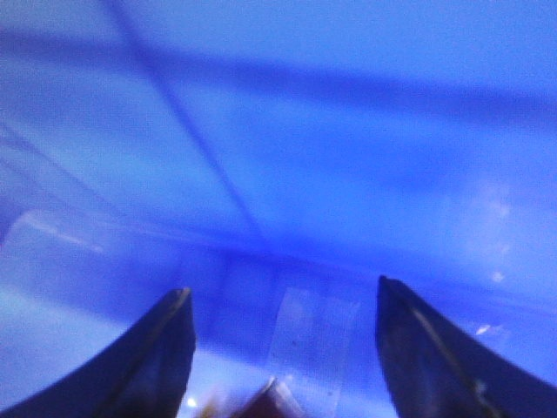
Seen from the camera, point (x=291, y=213) lies at a depth of 5.8 inches.
A string stretched from point (x=201, y=308) to point (x=107, y=81) would measure 5.3 inches.
Measured from the camera, point (x=97, y=143) is 5.1 inches away.
The difference in camera distance, point (x=367, y=260) minus point (x=270, y=164), is 2.4 inches.
